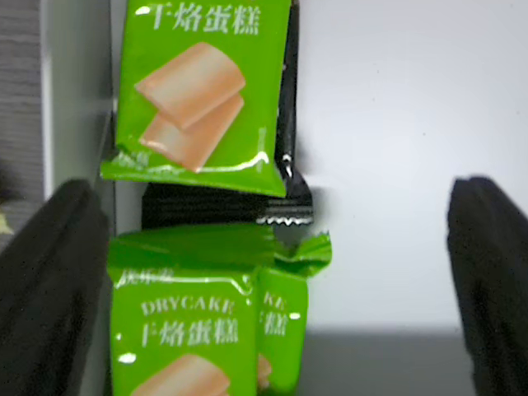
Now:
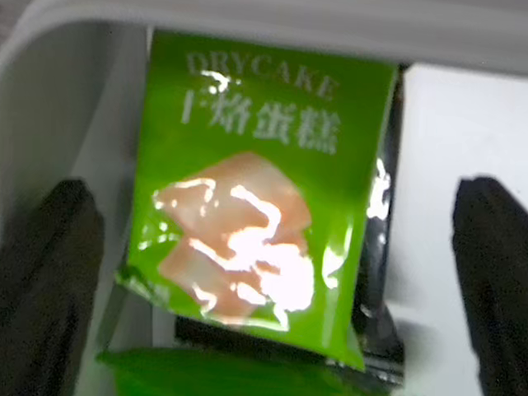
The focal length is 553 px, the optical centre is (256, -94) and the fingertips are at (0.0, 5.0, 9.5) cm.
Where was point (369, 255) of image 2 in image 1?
[284, 101]
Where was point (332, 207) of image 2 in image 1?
[260, 74]
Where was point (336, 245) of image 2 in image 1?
[264, 102]
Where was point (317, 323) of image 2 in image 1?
[252, 164]
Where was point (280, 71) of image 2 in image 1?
out of view
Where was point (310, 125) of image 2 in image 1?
[241, 17]
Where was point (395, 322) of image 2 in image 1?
[305, 180]
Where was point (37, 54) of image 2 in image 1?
out of view
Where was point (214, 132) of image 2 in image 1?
[177, 32]
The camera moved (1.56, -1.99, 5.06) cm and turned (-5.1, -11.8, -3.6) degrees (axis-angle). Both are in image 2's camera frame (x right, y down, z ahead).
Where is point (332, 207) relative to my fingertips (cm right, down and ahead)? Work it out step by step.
In image 1: (260, 74)
Lens distortion: small
With the camera's turn undone = (260, 74) rotated by (5.1, 11.8, 3.6) degrees = (365, 28)
Parallax in y = 28 - 207 = -179 px
Pixels from centre = 28 - (-94) = 122 px
Depth = (focal length * move down - pixels from centre * move ahead) / parallax = (553 * (-1.99) - 122 * 5.06) / (-179) = (-1100.47 - 617.32) / (-179) = -1717.79 / (-179) = 9.6 cm
Right of the camera: about 1.3 cm
Down from the camera: about 4.9 cm
Offset = (right, down, depth) - fingertips = (1.3, 4.9, 9.6) - (0.0, 5.0, 9.5) = (1.3, -0.1, 0.1) cm
Would the fingertips close on that exact spot? yes
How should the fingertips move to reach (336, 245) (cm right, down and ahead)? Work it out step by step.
In image 1: (264, 102)
Lens distortion: small
With the camera's turn undone = (264, 102) rotated by (5.1, 11.8, 3.6) degrees = (367, 55)
Parallax in y = 55 - 245 = -190 px
Pixels from centre = 55 - (-94) = 149 px
Depth = (focal length * move down - pixels from centre * move ahead) / parallax = (553 * (-1.99) - 149 * 5.06) / (-190) = (-1100.47 - 753.94) / (-190) = -1854.41 / (-190) = 9.8 cm
Right of the camera: about 1.4 cm
Down from the camera: about 5.6 cm
Offset = (right, down, depth) - fingertips = (1.4, 5.6, 9.8) - (0.0, 5.0, 9.5) = (1.4, 0.6, 0.3) cm
Would the fingertips close on that exact spot? yes
